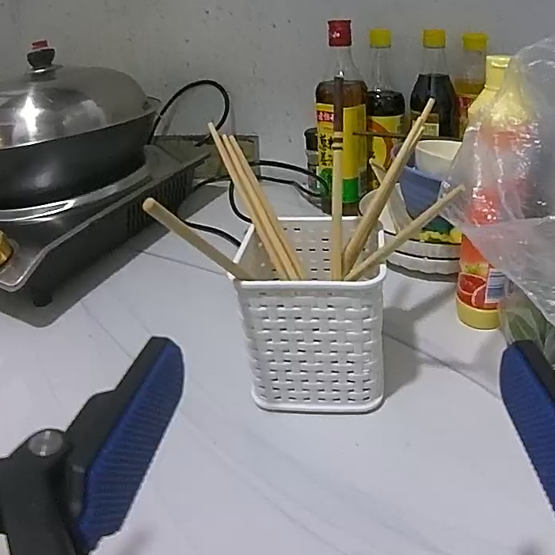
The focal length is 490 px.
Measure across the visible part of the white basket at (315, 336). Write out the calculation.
True span ≈ 15.1 cm
Edge pixels: (307, 411), (311, 217)
Span in the image = √((311 − 307)² + (411 − 217)²) = 194 px
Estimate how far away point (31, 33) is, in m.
0.850
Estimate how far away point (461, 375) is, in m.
0.371
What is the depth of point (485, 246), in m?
0.259
